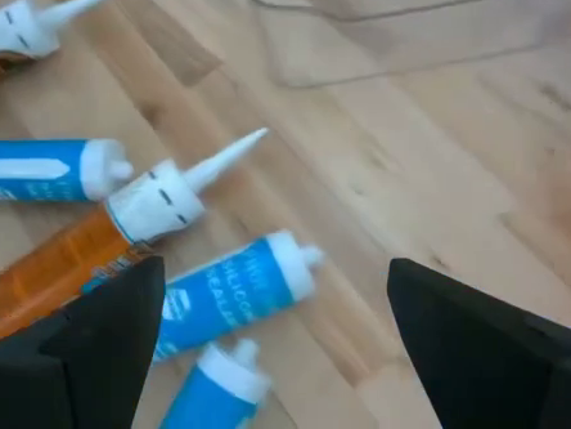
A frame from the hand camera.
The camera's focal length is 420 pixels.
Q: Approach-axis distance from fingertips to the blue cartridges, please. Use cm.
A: about 13.1 centimeters
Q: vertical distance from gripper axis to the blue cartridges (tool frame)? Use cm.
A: down 8.8 centimeters
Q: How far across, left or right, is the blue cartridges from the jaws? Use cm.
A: left 1.5 centimeters
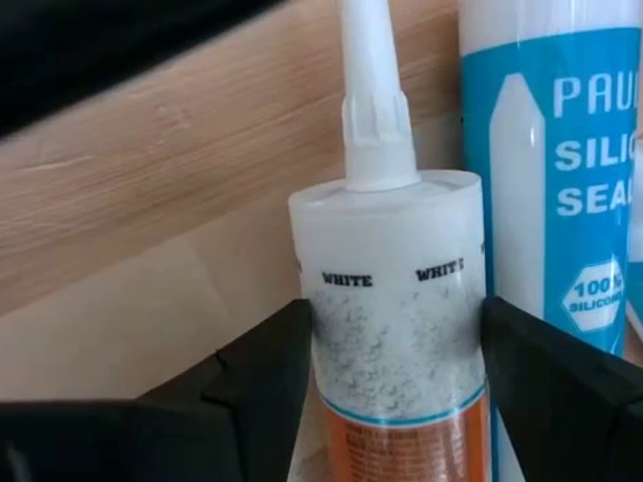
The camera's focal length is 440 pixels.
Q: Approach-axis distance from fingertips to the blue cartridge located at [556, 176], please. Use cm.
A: about 1.7 centimeters
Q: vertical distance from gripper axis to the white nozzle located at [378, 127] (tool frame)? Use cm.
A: up 4.7 centimeters
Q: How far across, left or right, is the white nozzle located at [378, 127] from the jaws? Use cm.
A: left 0.6 centimeters
